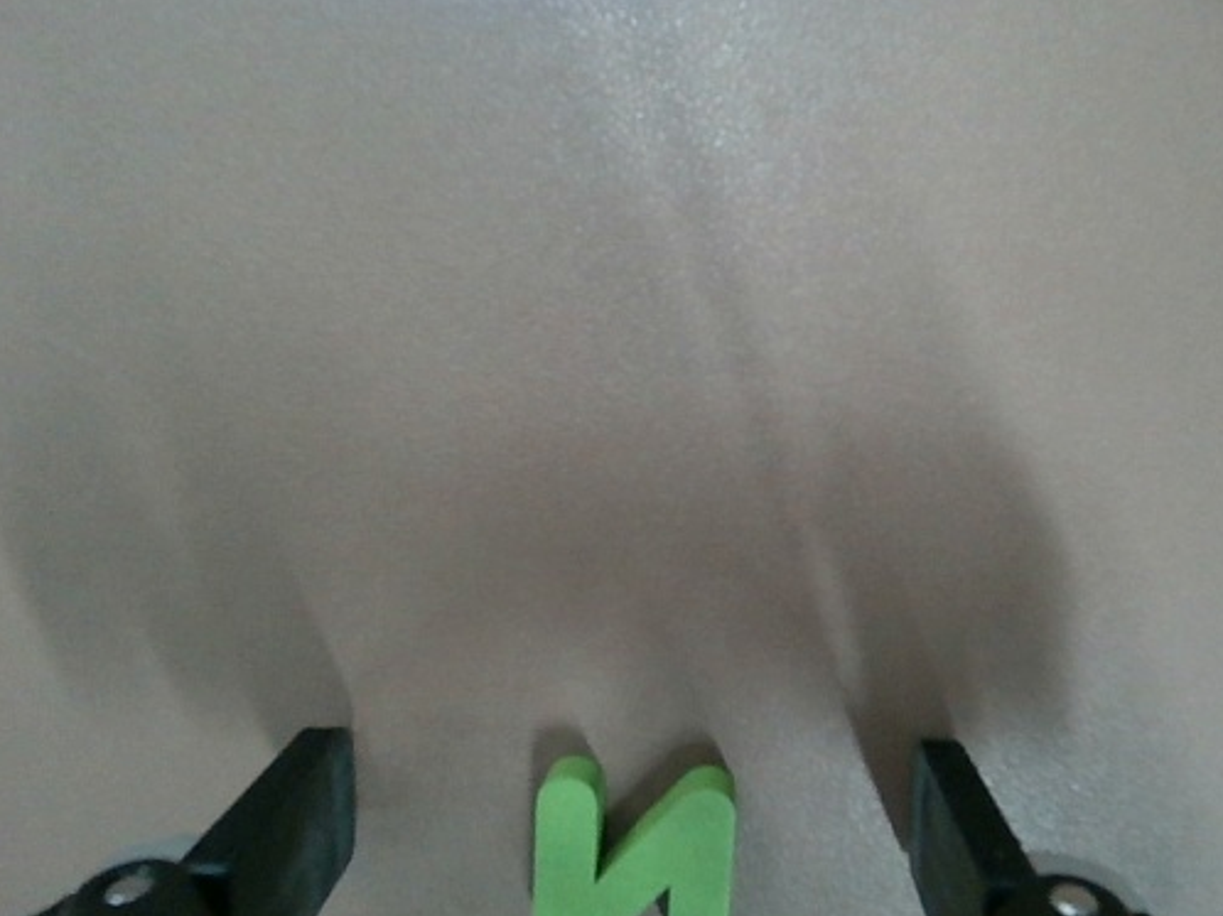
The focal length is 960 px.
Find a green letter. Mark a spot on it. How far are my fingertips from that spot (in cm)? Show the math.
Where the fingertips would meet: at (633, 783), depth ≈ 16.4 cm
Green letter: at (629, 863), depth ≈ 14.1 cm
Forward = object depth - fingertip depth = 14.1 - 16.4 = -2.3 cm
Right of the fingertips ≈ 0.1 cm
Down from the fingertips ≈ 0.3 cm
Total distance = √(forward² + right² + down²) = √((-2.3)² + 0.1² + 0.3²) = 2.3 cm
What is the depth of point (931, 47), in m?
0.134
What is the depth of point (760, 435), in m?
0.141
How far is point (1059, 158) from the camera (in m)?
0.135
